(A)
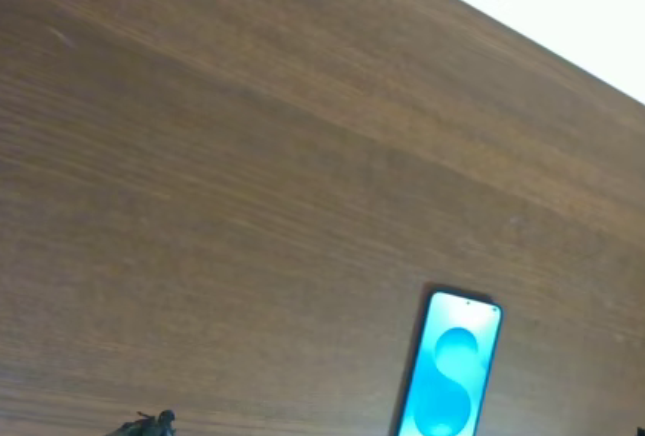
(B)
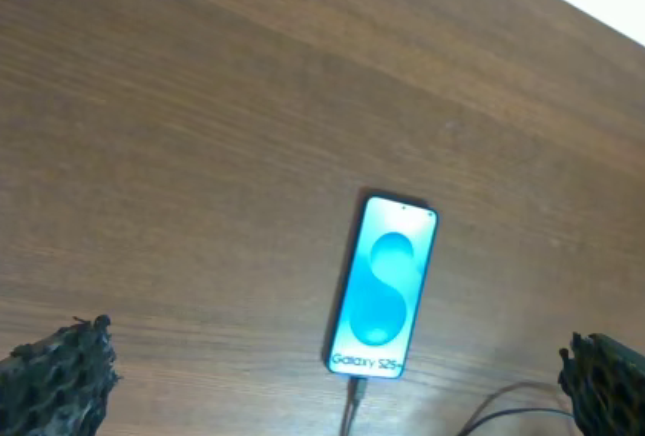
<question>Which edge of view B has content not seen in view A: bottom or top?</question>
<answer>bottom</answer>
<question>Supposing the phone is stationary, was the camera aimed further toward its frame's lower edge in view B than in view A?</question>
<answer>yes</answer>
